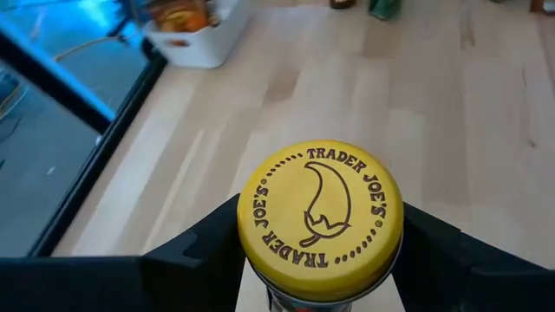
The spot at pixel 255,76 lies at roughly 48.8 cm from the camera.
Of the spot at pixel 307,198 and the spot at pixel 107,54, the one nearer the lens is the spot at pixel 307,198.
Measured from the camera, the farther of the spot at pixel 401,38 and the spot at pixel 389,183 is the spot at pixel 401,38.
Checking the spot at pixel 218,139 against the spot at pixel 50,31, the one with less depth is the spot at pixel 218,139.
The segment joining the spot at pixel 50,31 and the spot at pixel 389,183 has a length of 397.1 cm.
